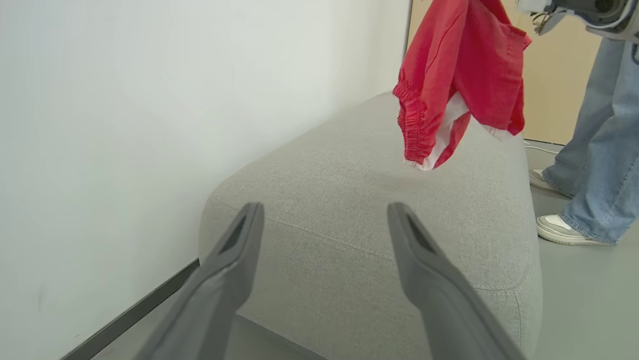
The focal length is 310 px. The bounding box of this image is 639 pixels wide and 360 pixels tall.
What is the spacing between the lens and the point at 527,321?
37.2 cm

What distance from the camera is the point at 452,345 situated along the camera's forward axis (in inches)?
2.54

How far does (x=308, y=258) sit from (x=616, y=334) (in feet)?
2.53

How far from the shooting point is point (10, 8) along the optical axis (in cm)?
43.2

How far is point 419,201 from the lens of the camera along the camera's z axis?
48.9cm

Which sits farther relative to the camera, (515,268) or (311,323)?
(311,323)

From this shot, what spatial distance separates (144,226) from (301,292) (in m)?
0.43

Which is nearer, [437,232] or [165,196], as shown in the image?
[437,232]

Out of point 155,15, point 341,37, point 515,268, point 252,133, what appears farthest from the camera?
point 341,37

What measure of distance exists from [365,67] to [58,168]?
126.5 centimetres

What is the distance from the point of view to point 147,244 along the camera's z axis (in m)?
0.71

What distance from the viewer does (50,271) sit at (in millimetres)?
550

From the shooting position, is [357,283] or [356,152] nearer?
[357,283]

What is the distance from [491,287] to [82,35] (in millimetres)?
729

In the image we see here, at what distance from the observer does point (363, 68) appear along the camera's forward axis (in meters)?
1.46

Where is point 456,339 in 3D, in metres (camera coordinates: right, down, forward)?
(0.030, 0.035, 0.064)

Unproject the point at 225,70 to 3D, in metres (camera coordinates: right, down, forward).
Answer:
(-0.232, -0.269, 0.780)

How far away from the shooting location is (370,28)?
1.43m

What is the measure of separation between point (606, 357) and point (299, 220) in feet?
2.41

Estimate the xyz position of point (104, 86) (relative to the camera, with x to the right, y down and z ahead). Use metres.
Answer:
(-0.385, -0.167, 0.564)

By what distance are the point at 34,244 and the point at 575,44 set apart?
7.011 ft

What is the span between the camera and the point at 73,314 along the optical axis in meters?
0.60

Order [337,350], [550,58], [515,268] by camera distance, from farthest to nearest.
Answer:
[550,58], [337,350], [515,268]
